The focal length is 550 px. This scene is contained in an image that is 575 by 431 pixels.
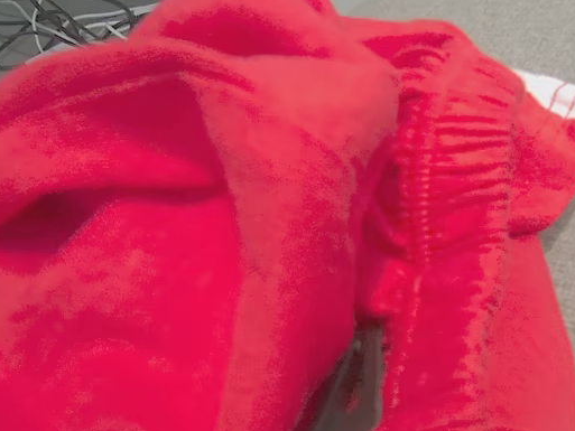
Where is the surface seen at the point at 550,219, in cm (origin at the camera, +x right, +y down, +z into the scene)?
(6.8, 0.0, 13.5)

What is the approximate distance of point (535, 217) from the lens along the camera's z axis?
134 mm

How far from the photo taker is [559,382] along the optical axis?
10.5 cm

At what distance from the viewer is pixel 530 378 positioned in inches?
4.16

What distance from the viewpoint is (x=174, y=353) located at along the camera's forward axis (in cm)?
8.7

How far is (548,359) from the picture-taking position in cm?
10.9

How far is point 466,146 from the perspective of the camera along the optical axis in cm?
10.7

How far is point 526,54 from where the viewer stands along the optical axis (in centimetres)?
22.6

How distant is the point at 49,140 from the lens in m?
0.104

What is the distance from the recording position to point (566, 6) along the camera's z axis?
0.867 feet
